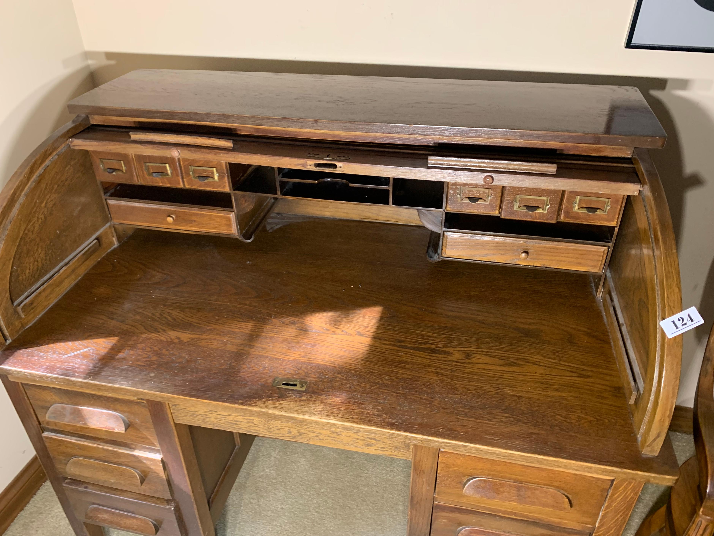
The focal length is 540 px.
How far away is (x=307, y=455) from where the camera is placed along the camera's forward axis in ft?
6.50

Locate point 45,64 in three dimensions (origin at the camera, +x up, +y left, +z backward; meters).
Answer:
(0.59, 0.90, -1.56)

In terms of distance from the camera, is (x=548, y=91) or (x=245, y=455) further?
(x=245, y=455)

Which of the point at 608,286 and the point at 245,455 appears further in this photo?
the point at 245,455

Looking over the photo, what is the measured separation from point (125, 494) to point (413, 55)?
1406mm

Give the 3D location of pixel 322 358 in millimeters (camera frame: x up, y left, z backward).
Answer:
(-198, 76, -1189)

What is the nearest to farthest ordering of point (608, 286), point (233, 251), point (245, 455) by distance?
point (608, 286) < point (233, 251) < point (245, 455)

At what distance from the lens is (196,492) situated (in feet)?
4.51

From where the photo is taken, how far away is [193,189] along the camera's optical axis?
1.40m

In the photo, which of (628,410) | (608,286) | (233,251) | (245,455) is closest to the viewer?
(628,410)

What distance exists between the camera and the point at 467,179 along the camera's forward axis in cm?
115

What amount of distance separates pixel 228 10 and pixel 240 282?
79 cm

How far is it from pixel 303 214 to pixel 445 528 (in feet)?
3.15

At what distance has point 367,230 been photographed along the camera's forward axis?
1.62m

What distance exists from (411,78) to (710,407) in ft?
3.48

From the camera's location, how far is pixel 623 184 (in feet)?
3.55

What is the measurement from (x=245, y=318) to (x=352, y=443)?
0.40 metres

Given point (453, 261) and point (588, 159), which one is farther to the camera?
point (453, 261)

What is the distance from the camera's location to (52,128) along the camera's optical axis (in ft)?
5.34

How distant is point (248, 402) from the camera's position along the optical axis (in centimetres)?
109

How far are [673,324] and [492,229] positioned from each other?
1.53 feet

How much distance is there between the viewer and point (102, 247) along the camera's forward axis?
1509mm

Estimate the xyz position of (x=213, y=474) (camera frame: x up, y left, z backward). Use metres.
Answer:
(-0.60, 0.42, -1.57)
